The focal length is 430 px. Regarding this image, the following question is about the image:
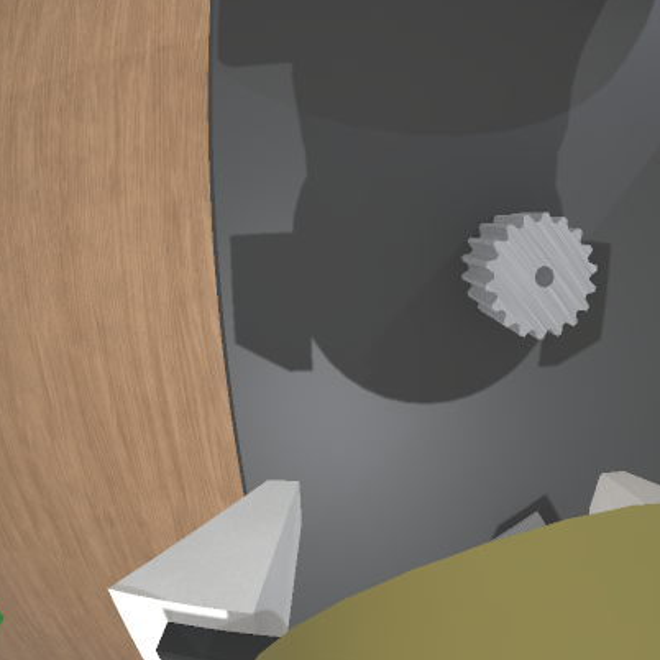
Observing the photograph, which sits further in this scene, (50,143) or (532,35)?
(50,143)

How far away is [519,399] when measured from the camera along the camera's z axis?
0.444ft

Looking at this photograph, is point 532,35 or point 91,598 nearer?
point 532,35

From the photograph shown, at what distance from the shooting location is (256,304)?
13.0 centimetres

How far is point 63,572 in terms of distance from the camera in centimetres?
109.4

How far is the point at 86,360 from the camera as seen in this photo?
0.911 m

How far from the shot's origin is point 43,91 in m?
0.758

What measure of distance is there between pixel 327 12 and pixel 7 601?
2.088m

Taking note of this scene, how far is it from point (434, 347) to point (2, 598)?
205.1 cm

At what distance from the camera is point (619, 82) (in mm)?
108

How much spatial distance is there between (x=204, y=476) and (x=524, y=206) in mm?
1010

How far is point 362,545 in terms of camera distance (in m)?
0.151

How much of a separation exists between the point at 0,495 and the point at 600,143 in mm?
1572

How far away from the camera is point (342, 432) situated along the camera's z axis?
139 millimetres

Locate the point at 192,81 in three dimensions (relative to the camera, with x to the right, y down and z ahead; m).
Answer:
(-0.284, -0.518, 0.765)

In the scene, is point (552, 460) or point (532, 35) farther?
point (552, 460)

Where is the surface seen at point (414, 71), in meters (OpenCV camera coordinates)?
(0.024, -0.078, 0.112)
